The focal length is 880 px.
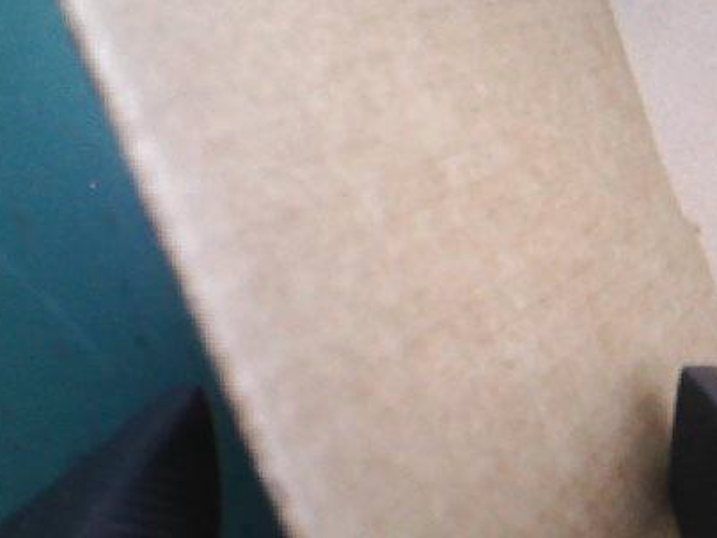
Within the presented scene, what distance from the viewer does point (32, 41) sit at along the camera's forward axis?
197 mm

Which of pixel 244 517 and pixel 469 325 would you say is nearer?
pixel 469 325

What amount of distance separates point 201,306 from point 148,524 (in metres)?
0.034

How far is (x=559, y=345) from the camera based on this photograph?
0.116 meters

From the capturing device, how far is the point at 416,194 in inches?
3.92

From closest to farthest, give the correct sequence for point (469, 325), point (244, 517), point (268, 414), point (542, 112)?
point (268, 414) → point (469, 325) → point (542, 112) → point (244, 517)

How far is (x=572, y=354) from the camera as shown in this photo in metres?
0.118

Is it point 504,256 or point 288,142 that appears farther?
point 504,256

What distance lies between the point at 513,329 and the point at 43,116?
0.131 m

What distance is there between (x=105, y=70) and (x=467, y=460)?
0.054 meters

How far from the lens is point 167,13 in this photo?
0.258ft

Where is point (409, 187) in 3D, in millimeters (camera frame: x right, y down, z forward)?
(6, -9, 99)

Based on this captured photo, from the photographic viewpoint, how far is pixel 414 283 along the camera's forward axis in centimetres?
9.6

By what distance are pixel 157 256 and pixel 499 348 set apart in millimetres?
111

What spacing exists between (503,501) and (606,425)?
0.093 feet

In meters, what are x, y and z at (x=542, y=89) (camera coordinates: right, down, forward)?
(0.028, -0.027, 0.131)

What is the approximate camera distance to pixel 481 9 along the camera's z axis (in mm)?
121

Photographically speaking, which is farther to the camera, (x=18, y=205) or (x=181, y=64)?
(x=18, y=205)

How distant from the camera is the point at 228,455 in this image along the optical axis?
19.5 centimetres

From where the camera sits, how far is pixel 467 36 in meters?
0.116

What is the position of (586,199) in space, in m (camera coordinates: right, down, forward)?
(0.036, -0.011, 0.135)

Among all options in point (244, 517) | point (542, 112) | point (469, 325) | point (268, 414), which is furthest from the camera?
point (244, 517)
